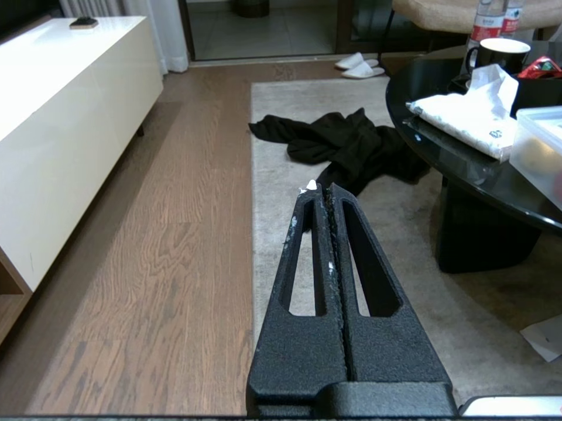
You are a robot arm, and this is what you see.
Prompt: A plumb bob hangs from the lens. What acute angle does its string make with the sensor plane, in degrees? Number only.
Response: 38

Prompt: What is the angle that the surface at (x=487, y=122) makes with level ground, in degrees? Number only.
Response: 23

